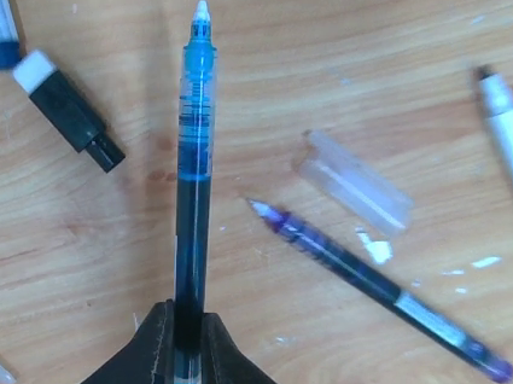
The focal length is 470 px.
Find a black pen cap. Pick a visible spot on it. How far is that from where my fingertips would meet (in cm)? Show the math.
Where the fingertips would meet: pixel (188, 318), depth ≈ 14.9 cm
Black pen cap: pixel (47, 86), depth ≈ 14.2 cm
Ahead = object depth - fingertip depth = 14.2 - 14.9 = -0.7 cm
Right of the fingertips ≈ -4.3 cm
Down from the fingertips ≈ -7.1 cm
Total distance = √(ahead² + right² + down²) = √((-0.7)² + (-4.3)² + (-7.1)²) = 8.3 cm
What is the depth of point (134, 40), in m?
0.15
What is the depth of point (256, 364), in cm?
18.2
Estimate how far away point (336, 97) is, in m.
0.16
